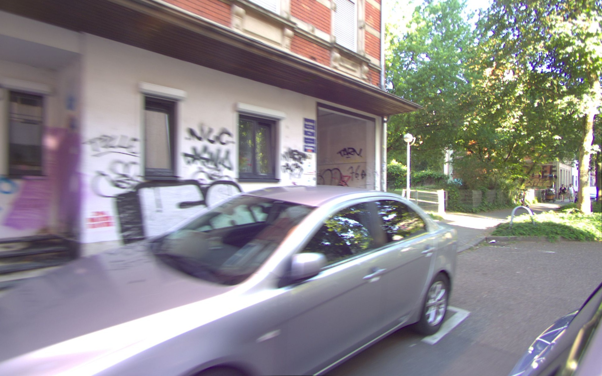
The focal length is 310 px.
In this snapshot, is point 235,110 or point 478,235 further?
point 478,235

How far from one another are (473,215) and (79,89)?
1511 cm

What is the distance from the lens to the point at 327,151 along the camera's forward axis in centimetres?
1079

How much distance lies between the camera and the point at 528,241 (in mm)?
8511

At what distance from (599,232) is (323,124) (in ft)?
28.0

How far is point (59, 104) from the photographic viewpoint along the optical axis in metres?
5.01

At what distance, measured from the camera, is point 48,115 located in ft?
16.5

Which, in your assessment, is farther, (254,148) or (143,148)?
(254,148)

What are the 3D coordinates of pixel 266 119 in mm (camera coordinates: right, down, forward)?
(-650, -1331, 6676)

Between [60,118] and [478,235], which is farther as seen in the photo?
[478,235]

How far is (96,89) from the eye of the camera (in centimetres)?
449

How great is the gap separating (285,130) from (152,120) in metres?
2.70

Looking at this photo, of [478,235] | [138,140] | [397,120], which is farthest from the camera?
[397,120]

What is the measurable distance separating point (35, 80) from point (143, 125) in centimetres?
176

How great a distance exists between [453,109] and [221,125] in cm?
1528

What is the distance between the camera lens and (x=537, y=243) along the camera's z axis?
822 centimetres

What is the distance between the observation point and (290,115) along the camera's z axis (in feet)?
23.0

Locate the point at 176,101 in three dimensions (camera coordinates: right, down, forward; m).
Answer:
(-2.07, -1.37, 5.36)

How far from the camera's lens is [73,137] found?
4.66 m

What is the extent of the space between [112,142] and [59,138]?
3.86ft

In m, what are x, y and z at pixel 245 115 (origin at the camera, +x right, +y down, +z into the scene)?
(-1.06, -1.35, 6.32)

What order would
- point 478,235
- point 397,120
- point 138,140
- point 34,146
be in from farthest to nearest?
point 397,120
point 478,235
point 34,146
point 138,140

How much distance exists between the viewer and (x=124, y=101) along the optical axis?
4755mm
